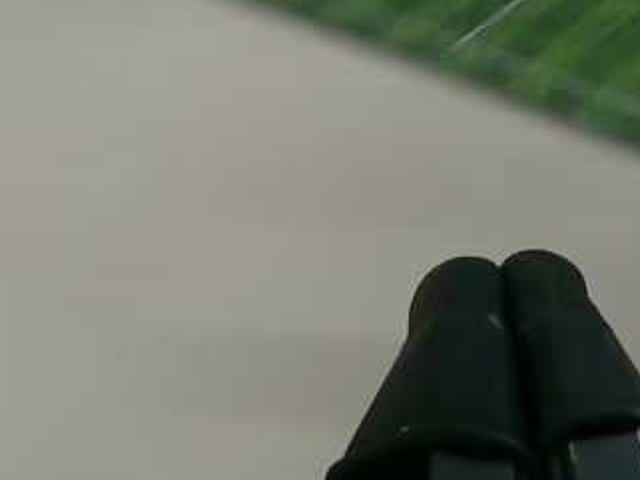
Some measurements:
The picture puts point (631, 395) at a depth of 6.5 centimetres.
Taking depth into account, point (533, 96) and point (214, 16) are 12.3 centimetres apart.
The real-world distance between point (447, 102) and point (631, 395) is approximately 17.3 centimetres.
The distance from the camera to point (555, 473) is 6.1 centimetres.
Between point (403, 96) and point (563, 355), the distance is 17.3 centimetres.
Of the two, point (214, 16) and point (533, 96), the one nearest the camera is point (533, 96).
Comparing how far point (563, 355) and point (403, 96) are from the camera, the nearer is point (563, 355).
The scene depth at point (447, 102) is 22.9 centimetres.
